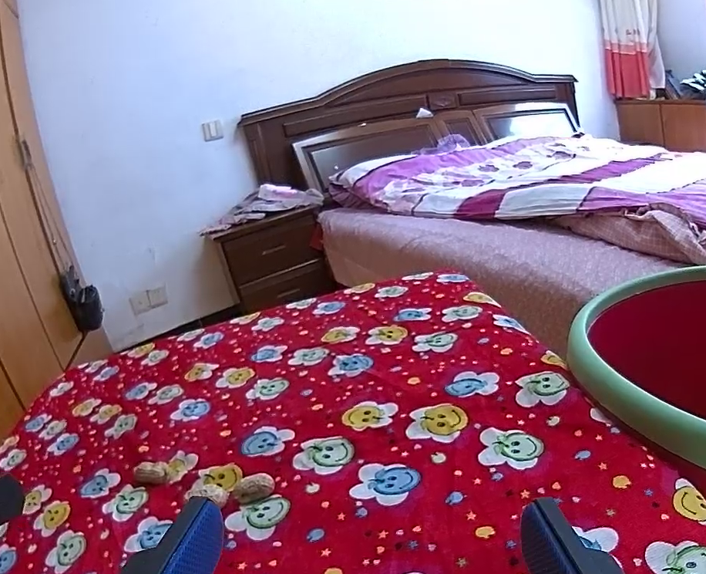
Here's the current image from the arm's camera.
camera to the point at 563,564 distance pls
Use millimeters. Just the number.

74

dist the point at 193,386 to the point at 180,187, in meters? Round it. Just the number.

1.84

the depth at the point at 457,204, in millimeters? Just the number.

1411

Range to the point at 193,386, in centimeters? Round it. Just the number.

43

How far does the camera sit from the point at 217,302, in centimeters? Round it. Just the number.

222

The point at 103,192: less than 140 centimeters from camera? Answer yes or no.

No

